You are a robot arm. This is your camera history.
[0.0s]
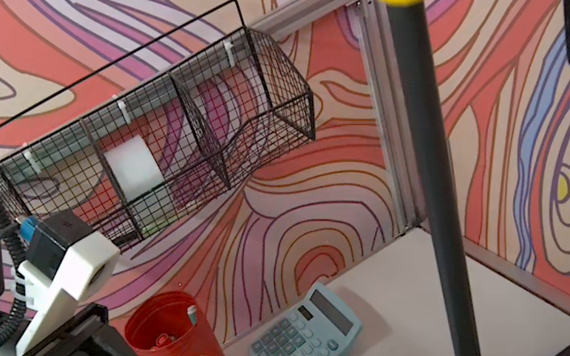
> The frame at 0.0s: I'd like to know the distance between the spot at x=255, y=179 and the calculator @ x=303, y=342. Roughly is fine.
239 mm
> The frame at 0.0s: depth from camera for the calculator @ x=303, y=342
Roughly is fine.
685 mm
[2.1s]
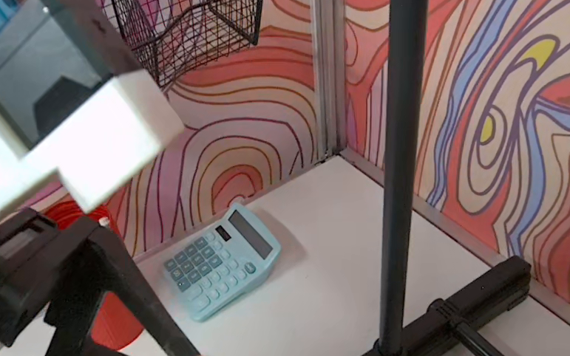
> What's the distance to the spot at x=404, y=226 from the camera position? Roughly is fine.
418 mm
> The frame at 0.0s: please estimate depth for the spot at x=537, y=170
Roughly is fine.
657 mm
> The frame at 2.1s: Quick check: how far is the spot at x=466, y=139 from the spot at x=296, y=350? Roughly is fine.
332 mm
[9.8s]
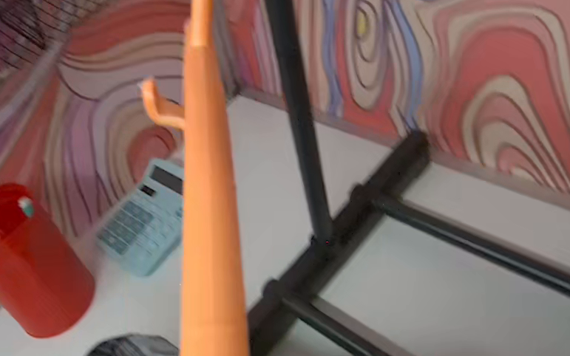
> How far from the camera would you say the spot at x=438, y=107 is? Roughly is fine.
678 mm
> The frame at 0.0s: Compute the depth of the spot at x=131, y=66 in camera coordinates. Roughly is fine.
639 mm
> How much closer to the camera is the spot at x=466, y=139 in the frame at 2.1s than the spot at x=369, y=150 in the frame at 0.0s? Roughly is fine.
170 mm
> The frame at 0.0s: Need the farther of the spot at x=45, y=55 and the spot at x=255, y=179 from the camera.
the spot at x=255, y=179
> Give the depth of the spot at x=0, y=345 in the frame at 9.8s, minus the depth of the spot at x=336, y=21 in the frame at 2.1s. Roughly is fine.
-198 mm
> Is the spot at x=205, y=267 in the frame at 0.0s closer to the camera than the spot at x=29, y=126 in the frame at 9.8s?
nope
